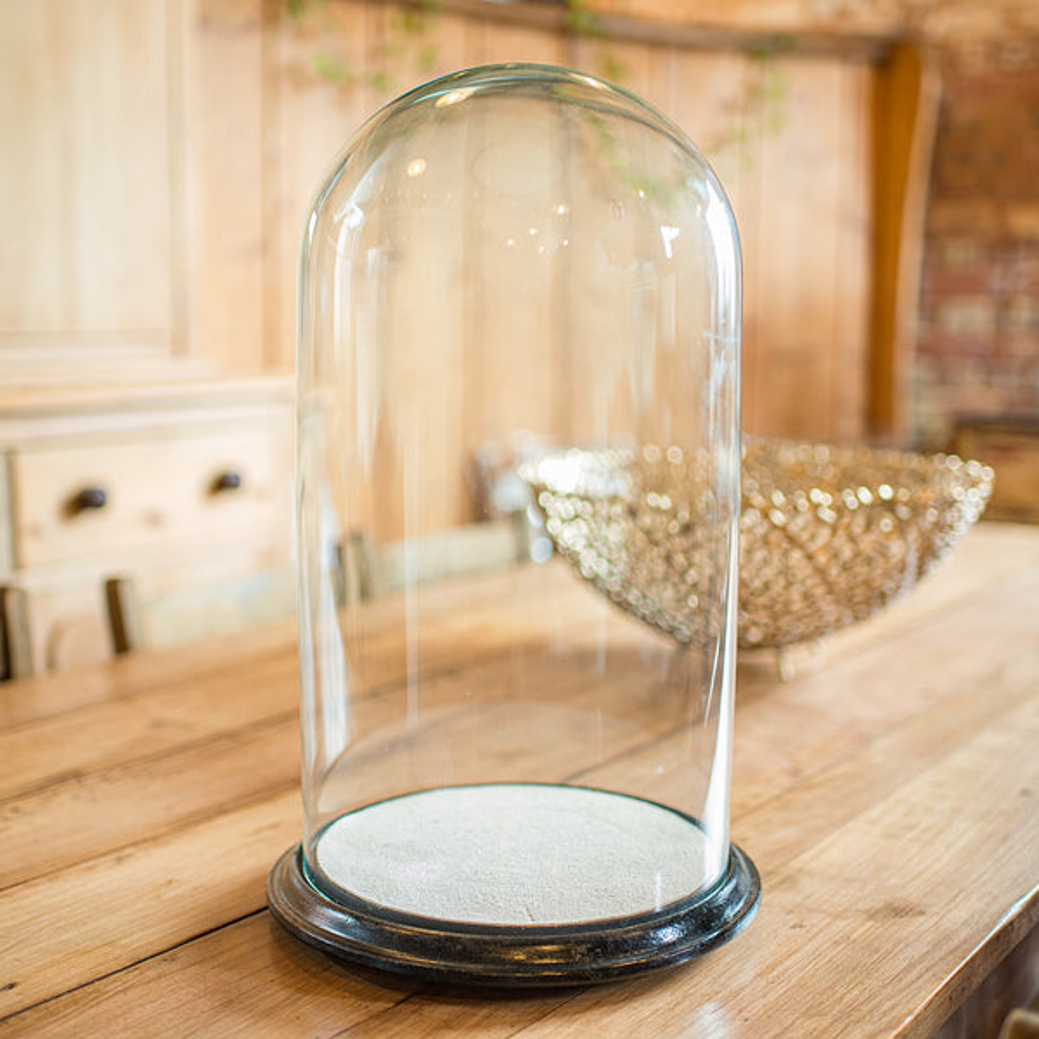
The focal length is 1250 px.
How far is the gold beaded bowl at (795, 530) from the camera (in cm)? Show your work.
Endpoints: (520, 477), (991, 477)
True span ~ 39.8 cm
Apparent span = 991 - 520 = 471 px
Distance from the camera = focal length * true span / apparent span = 1250 * 39.8 / 471 = 105.6 cm
